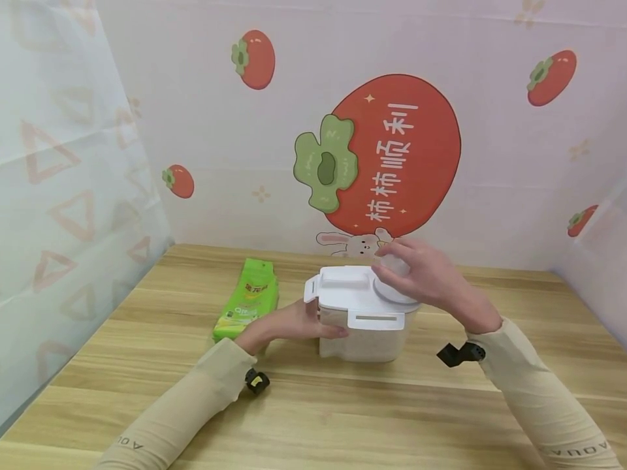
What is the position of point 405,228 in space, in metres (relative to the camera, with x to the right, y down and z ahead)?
(0.219, -0.018, 0.719)

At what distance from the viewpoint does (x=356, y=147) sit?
611 millimetres

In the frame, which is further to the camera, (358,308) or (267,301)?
(267,301)

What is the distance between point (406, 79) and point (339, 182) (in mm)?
245

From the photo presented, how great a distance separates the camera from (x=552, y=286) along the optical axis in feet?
2.314

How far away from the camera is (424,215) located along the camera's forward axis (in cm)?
68.6

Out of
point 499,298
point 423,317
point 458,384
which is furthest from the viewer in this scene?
point 499,298

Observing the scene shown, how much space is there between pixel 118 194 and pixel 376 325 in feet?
1.890

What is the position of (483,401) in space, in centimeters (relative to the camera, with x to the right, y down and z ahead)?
(26.7, 29.0, 46.7)

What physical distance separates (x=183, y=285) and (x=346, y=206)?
1.365 ft

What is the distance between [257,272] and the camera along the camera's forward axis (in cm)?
71.2

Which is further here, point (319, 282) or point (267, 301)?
point (267, 301)

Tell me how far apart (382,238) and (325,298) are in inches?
13.51

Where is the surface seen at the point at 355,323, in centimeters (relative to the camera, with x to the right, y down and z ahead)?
(6.0, 13.9, 42.9)

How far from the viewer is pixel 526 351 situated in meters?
0.343

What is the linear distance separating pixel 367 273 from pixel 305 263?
325 mm

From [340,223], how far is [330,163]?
171 millimetres

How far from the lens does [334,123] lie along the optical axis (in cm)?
58.4

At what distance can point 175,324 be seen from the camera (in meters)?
0.602

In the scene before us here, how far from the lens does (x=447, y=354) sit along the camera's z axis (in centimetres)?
40.4

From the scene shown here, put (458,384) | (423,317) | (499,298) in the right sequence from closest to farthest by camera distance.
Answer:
(458,384) → (423,317) → (499,298)

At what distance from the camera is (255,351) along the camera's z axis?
0.456 m

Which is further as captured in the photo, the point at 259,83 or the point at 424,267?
the point at 259,83
